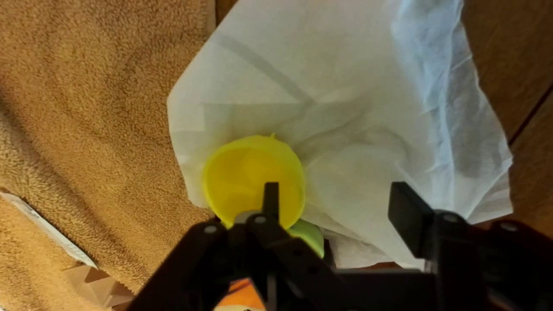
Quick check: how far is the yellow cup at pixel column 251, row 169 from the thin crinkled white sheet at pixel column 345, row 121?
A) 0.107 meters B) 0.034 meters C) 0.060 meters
C

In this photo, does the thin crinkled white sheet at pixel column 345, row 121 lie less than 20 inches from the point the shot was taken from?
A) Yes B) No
A

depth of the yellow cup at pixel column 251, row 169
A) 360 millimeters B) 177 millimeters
B

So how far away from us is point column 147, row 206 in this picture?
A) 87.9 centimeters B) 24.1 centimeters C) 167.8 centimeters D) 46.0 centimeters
B

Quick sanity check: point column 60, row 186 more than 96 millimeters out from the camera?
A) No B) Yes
B

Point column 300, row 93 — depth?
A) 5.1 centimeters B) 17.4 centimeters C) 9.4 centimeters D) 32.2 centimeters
B

